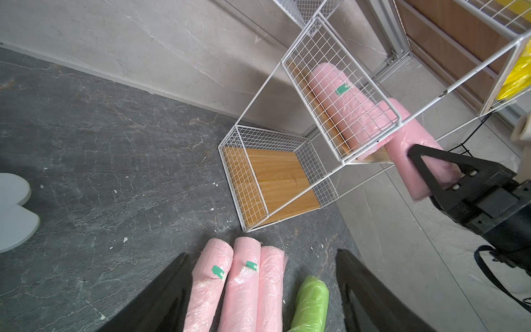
axial distance tip to the longer pink roll located at (271, 256) (mm): 157
the green roll located at (308, 321) left/right from fingers (mm): right by 73
the green roll located at (308, 321) along-axis offset from fingertips (mm): 99
required lateral move for the longer pink roll located at (271, 256): right
